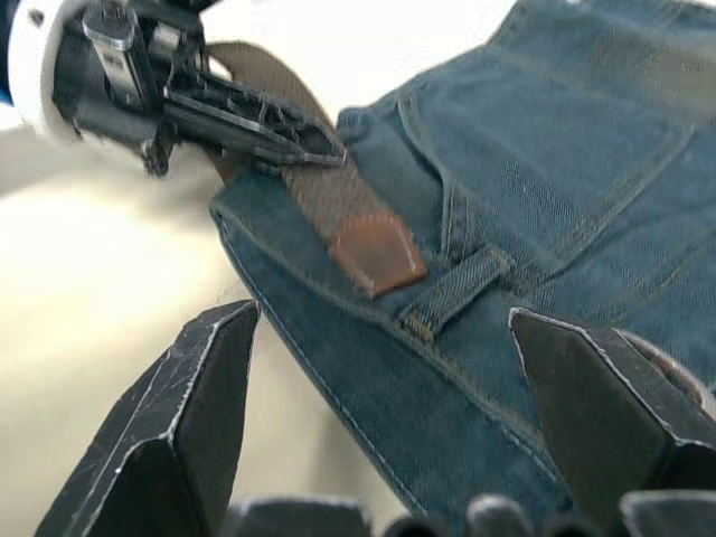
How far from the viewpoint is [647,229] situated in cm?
19.3

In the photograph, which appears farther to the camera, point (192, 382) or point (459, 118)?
point (459, 118)

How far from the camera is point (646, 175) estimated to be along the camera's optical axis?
220mm

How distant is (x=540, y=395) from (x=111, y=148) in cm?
17.4

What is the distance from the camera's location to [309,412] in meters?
0.151

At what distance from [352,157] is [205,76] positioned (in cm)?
7.9

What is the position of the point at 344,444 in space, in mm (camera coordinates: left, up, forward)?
(5, -56, 144)

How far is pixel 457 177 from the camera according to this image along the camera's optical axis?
0.715ft

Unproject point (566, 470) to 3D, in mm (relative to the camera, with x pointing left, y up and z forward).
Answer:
(-38, -37, 82)

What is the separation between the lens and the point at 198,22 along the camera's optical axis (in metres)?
0.171

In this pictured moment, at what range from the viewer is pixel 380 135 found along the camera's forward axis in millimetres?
237

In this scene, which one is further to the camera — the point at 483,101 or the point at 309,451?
the point at 483,101

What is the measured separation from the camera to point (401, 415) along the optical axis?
144 mm

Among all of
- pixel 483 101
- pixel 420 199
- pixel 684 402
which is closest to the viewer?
pixel 684 402

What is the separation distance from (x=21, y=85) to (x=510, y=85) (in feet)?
0.853

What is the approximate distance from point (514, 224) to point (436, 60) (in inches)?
7.10

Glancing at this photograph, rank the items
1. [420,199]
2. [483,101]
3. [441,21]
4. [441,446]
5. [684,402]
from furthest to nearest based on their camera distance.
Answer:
[441,21], [483,101], [420,199], [441,446], [684,402]

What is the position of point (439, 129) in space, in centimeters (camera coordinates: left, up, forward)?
(-4.5, 8.1, 25.0)

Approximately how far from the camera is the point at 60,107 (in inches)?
6.64

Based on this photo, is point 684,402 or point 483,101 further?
point 483,101

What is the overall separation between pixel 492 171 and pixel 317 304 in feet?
0.394

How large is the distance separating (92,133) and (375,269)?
120 millimetres

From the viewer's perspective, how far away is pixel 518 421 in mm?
138
